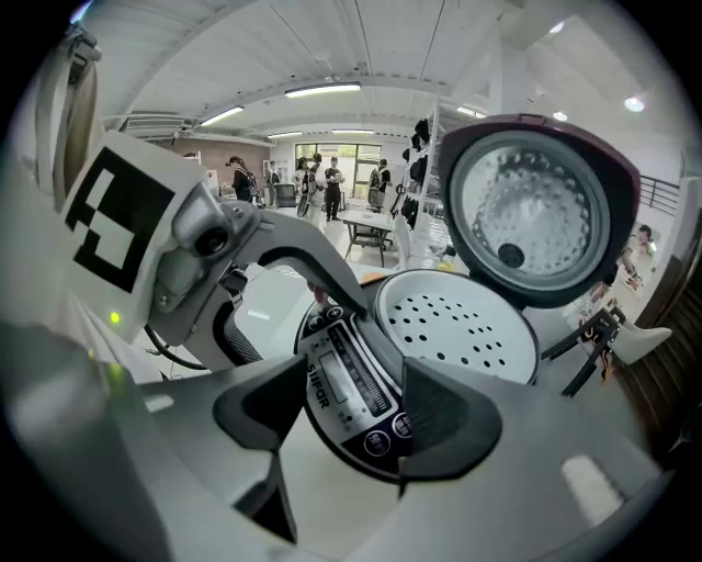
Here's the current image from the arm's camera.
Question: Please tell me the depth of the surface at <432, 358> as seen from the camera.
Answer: 18.4 cm

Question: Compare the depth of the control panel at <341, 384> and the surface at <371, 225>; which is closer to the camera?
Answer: the control panel at <341, 384>

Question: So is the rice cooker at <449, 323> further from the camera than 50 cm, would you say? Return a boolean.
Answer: false

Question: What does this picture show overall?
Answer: A wide fisheye view from a gripper shows an open kitchen appliance on a white surface, with several people standing in a bright room behind it.

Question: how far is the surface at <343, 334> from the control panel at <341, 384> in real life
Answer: 4.2 cm

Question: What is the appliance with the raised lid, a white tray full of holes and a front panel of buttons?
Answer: It is a rice cooker.

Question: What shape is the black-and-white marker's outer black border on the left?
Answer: It is roughly square.

